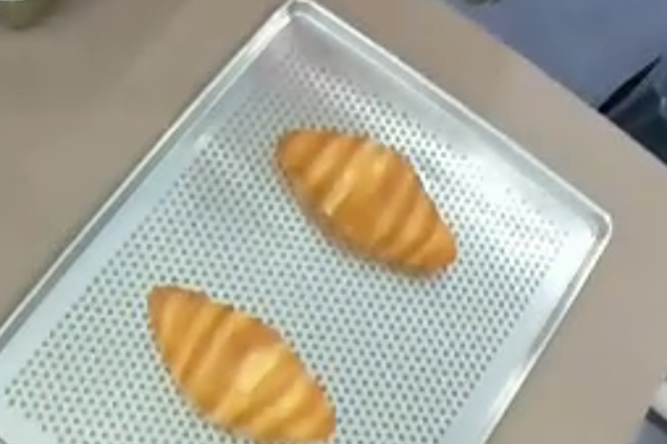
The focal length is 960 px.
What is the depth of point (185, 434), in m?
0.623
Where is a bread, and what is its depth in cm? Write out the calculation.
Pixel: (232, 363)
Opposite edges: (154, 289), (308, 443)
Apparent span = √((308 − 154)² + (443 − 289)²) = 218 px
True span ≈ 14.1 cm
Distance = focal length × true span / apparent span = 960 × 14.1 / 218 = 62.1 cm
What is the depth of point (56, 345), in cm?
62.7
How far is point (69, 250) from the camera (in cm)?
63.3
